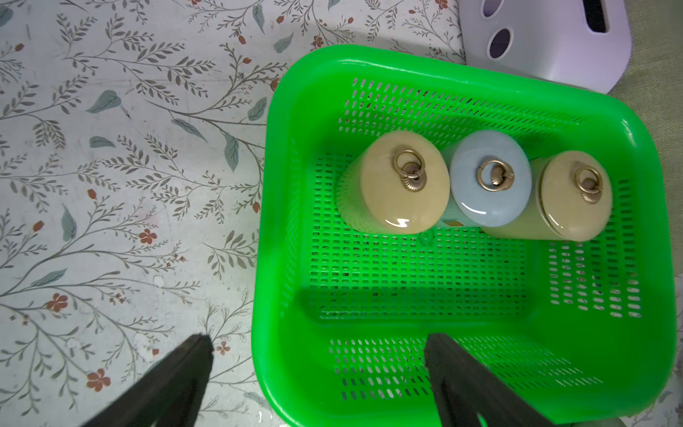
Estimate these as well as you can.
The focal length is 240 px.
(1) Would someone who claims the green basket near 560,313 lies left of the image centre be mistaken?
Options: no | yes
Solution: yes
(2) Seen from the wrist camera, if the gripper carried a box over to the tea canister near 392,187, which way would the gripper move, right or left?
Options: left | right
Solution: right
